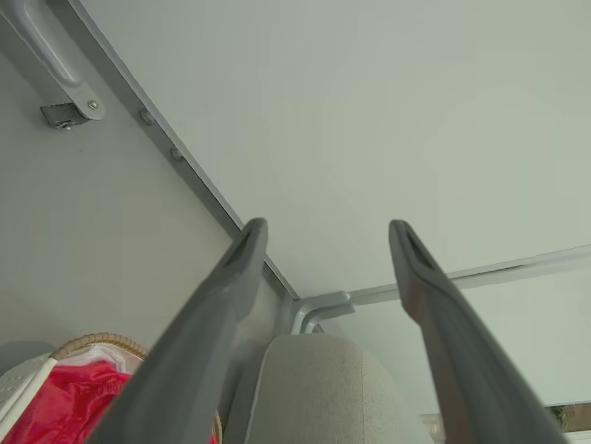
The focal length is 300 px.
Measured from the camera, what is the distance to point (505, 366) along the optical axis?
0.05m

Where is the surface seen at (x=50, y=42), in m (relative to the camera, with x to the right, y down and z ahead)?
(-0.354, -0.258, 0.430)

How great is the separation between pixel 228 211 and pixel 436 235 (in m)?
0.52

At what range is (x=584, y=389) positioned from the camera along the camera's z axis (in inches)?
43.79

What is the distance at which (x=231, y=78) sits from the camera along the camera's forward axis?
0.55m

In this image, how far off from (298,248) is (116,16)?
61.5 centimetres

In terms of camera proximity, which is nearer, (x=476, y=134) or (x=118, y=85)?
(x=476, y=134)

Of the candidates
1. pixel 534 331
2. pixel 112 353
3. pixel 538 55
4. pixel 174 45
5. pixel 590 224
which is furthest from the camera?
pixel 534 331

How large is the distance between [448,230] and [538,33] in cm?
43.0

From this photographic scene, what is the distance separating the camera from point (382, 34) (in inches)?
18.03

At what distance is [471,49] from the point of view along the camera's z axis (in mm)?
442

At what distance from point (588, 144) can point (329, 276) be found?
66.2cm

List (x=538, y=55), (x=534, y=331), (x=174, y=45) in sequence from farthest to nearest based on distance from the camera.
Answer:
(x=534, y=331) → (x=174, y=45) → (x=538, y=55)

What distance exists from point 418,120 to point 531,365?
1101 millimetres

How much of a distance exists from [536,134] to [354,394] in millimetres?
592

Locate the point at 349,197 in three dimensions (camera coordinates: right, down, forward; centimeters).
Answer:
(12.6, -5.8, 68.3)

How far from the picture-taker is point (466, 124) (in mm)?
526

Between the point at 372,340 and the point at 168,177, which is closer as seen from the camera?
the point at 168,177

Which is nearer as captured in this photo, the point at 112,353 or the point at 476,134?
the point at 112,353

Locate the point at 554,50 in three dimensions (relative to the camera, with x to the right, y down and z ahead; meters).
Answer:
(0.408, -0.270, 0.415)

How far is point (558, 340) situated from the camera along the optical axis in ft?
3.01

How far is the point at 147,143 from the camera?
26.61 inches

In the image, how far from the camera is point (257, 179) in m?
0.69
